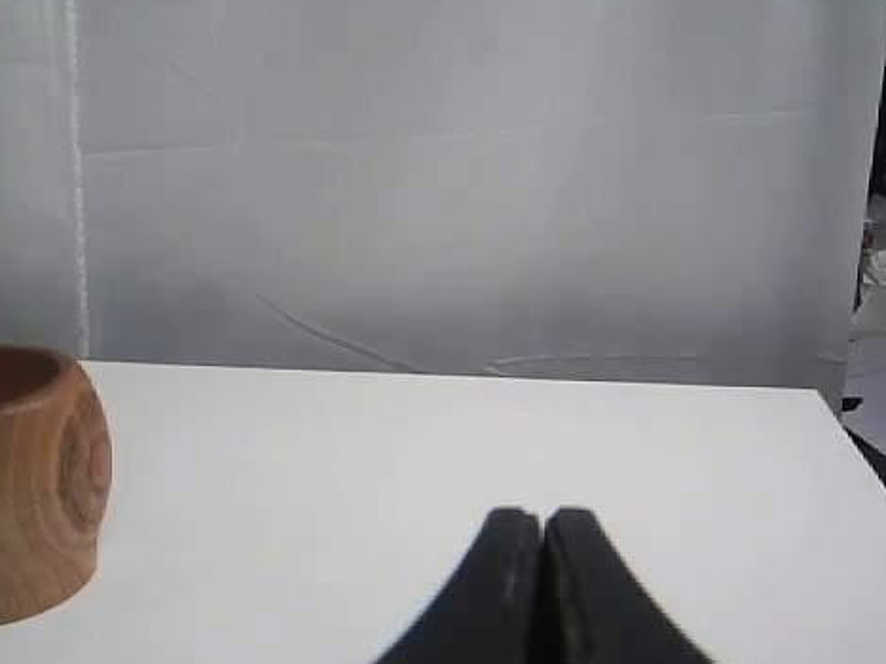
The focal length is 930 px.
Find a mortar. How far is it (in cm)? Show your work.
Position in the image: (8, 482)
Endpoints: (17, 348), (17, 621)
Apparent span = 621 - 348 = 273 px
Physical span: about 13.0 cm
Distance = focal length * physical span / apparent span = 930 * 13.0 / 273 = 44.3 cm
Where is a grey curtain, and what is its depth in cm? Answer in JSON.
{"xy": [475, 156], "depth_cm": 77.4}
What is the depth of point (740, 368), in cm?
83.3
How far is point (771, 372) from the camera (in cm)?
83.4
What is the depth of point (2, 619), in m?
0.438
